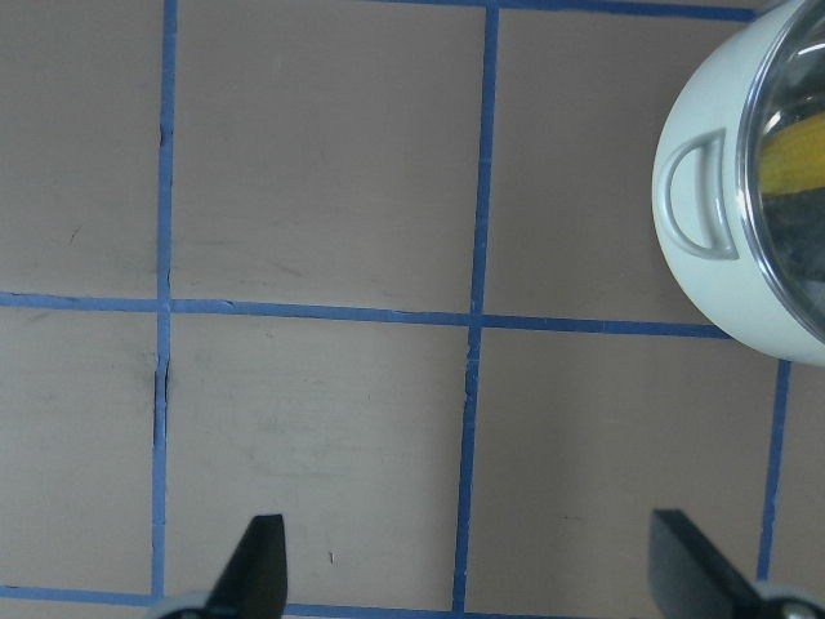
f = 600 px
Give the distance from the end effector fingertips to the pot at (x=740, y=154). Round it. Answer: 10 in
Does the lid lie left or right of the jaws? Answer: right
In the hand cam, gripper up or down to aim squarely at the lid? Answer: up
How far ahead of the fingertips, along the approach axis, is the lid? Round it. Answer: 9 in
